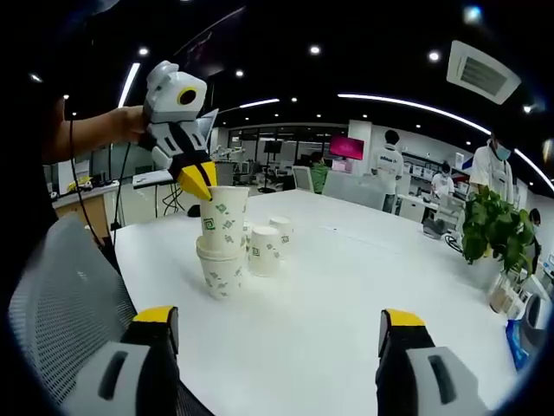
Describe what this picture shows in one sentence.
A fisheye view of an office shows a hand-held gripper with yellow tips at a stack of patterned cups on a white table, with people, desks and a potted plant in the background.

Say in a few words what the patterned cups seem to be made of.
Paper

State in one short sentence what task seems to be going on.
Someone seems to be stacking cups using a hand-held gripper.

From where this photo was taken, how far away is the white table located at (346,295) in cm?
The distance from the camera to the white table located at (346,295) comes out to 30.6 cm.

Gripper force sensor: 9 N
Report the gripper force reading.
The gripper force reading is 9 N.

